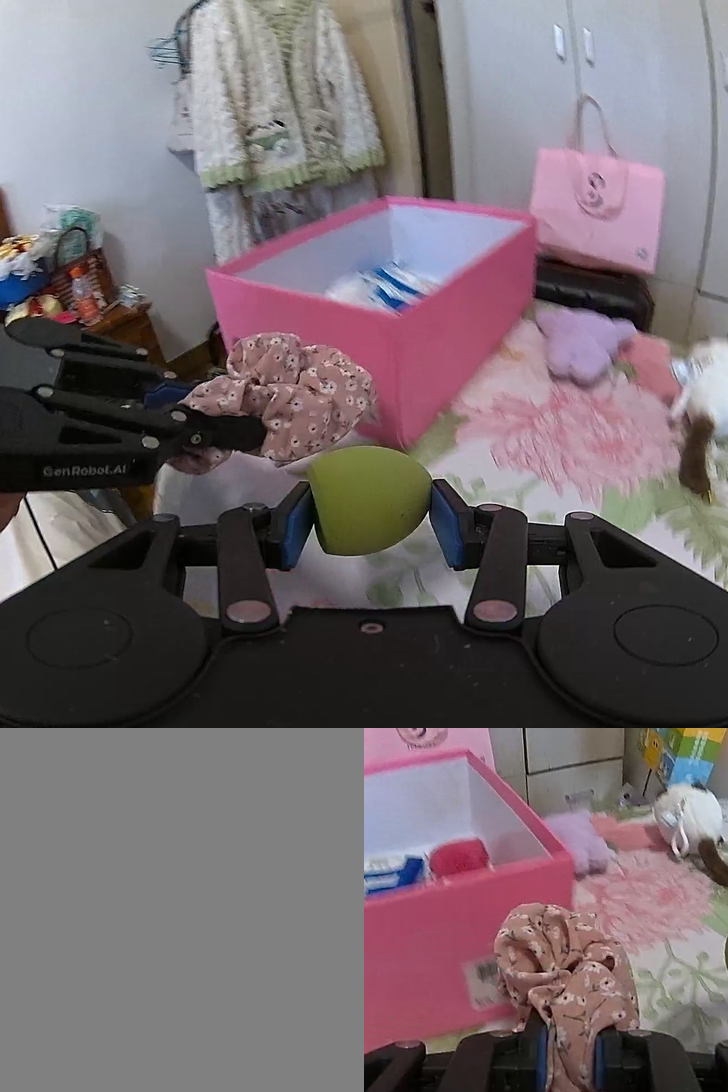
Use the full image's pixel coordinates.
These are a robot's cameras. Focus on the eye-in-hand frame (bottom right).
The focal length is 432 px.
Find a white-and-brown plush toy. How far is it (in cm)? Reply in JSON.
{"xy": [694, 823], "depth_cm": 41.8}
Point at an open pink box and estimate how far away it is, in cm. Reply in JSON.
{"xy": [400, 950], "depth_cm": 21.1}
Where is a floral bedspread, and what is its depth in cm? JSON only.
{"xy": [682, 985], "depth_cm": 29.8}
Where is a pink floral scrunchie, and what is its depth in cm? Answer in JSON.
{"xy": [567, 973], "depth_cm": 14.4}
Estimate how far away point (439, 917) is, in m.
0.211
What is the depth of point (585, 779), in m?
1.299
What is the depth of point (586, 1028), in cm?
12.7
